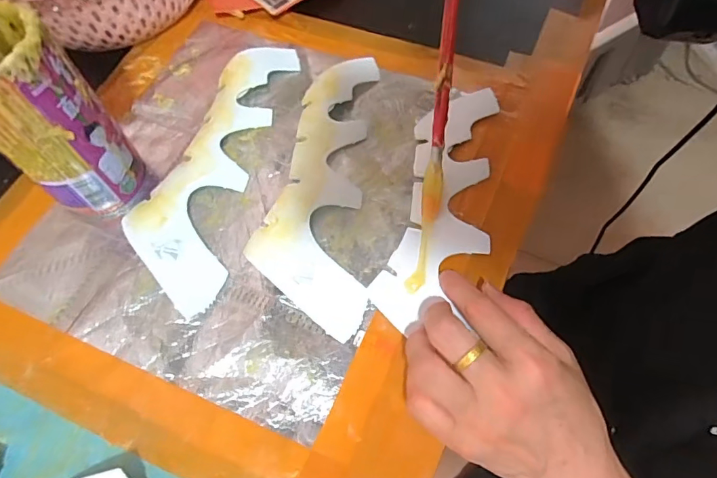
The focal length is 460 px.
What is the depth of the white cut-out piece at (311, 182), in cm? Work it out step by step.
Edges: (355, 58), (343, 343)
Actual size ~ 20.3 cm
Apparent size = sqrt((355 - 343)**2 + (343 - 58)**2) = 285 px
Depth = focal length * actual size / apparent size = 460 * 20.3 / 285 = 32.8 cm
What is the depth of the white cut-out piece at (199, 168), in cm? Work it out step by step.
Edges: (277, 47), (183, 317)
Actual size ~ 21.0 cm
Apparent size = sqrt((277 - 183)**2 + (317 - 47)**2) = 286 px
Depth = focal length * actual size / apparent size = 460 * 21.0 / 286 = 33.8 cm
